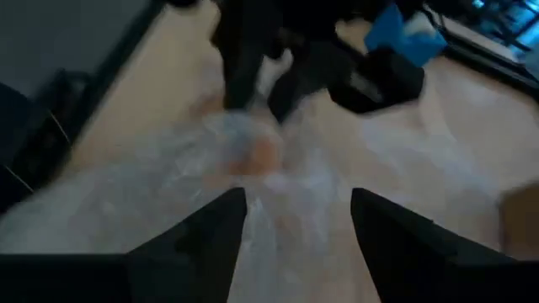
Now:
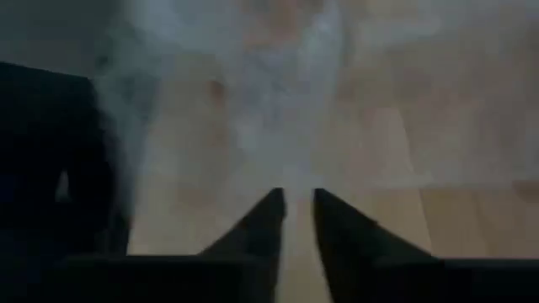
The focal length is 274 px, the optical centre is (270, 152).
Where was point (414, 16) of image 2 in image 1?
[375, 159]
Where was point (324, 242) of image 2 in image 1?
on the gripper
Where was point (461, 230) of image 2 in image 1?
out of view
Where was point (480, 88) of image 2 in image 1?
hidden
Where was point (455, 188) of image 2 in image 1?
out of view
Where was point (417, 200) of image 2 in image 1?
out of view
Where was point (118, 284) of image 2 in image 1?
on the gripper
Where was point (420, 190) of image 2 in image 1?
out of view
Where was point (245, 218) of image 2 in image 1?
on the gripper
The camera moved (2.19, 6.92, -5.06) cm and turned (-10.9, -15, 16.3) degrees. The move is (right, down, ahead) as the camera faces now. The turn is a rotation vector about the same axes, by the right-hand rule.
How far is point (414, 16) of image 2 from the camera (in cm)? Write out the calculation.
Same point in image 1: (375, 159)
Lens distortion: small
With the camera's turn undone = (375, 159) rotated by (10.9, 15, -16.3) degrees = (461, 57)
Shift in x = 461 - 414 = 47 px
Pixels from centre = 461 - 270 = 191 px
Depth = (focal length · move right - pixels from centre · move ahead) / shift = (274 · 2.19 - 191 · (-5.06)) / 47 = (600.06 - (-966.46)) / 47 = 1566.52 / 47 = 33.3 cm
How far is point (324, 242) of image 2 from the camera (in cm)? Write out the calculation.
Same point in image 1: it moves with the camera, so can't triangulate
Depth by eye ≈ 8.7 cm
